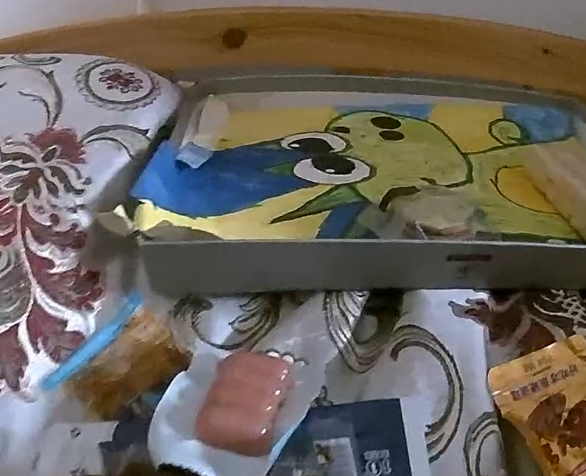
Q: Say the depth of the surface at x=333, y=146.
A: Roughly 428 mm.
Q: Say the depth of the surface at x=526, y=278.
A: Roughly 279 mm.
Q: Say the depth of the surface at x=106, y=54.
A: Roughly 461 mm.
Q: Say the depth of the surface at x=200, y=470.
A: Roughly 189 mm.
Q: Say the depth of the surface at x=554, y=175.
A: Roughly 353 mm.
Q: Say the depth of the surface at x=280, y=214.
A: Roughly 350 mm.
